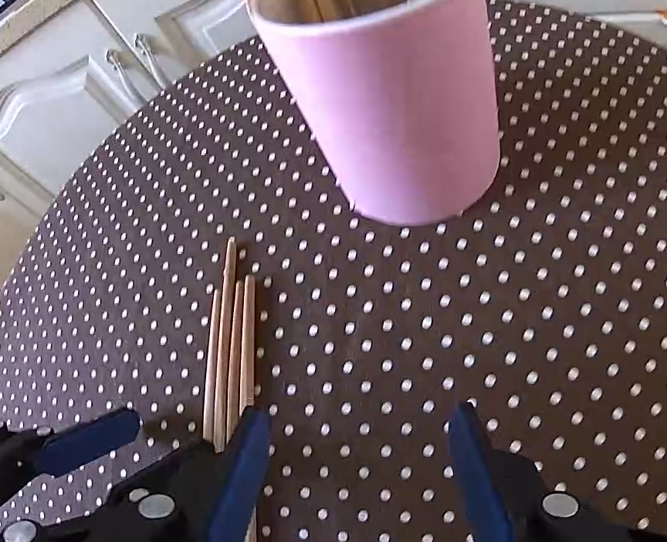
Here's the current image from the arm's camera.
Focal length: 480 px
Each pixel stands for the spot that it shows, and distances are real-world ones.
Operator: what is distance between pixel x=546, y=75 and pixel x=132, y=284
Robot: 25.9 cm
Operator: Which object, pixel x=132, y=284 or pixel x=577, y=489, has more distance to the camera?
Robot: Pixel x=132, y=284
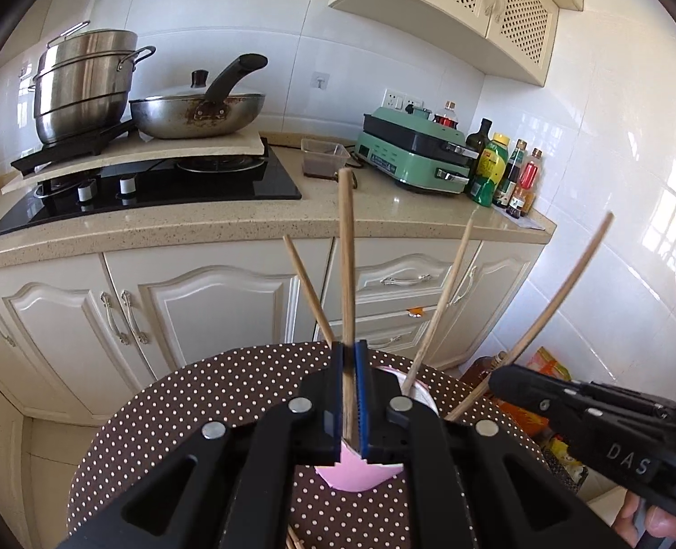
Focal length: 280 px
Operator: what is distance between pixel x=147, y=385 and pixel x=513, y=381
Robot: 75.0 cm
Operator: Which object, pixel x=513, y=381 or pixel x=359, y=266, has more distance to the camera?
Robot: Pixel x=359, y=266
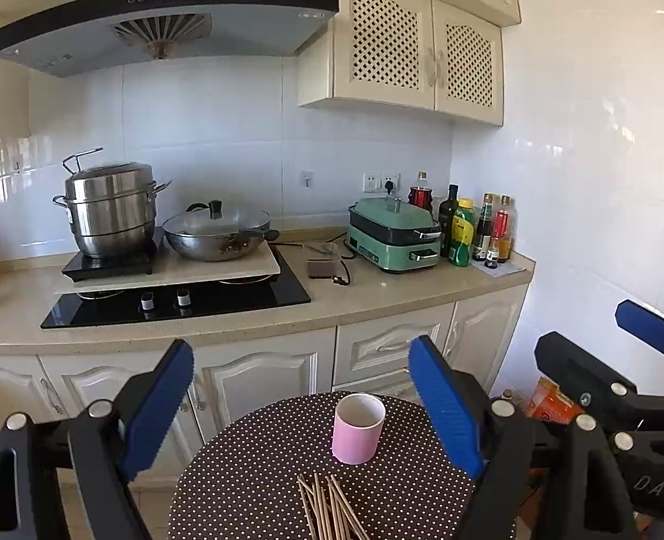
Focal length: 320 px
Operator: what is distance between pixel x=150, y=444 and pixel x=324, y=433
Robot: 55.2 cm
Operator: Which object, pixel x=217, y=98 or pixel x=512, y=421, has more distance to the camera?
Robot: Pixel x=217, y=98
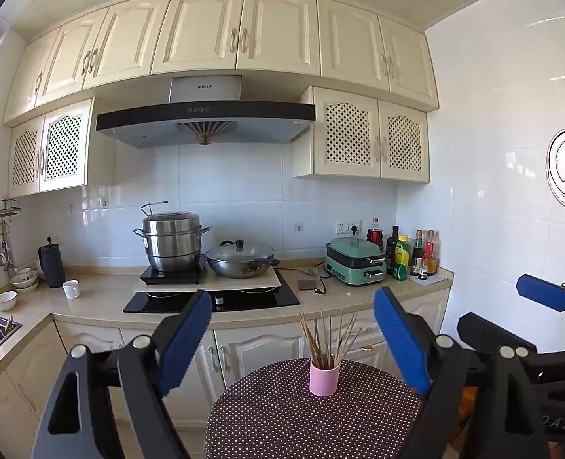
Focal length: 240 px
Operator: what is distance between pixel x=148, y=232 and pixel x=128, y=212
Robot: 46.5 cm
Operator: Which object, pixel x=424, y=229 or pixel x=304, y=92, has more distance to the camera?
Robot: Pixel x=424, y=229
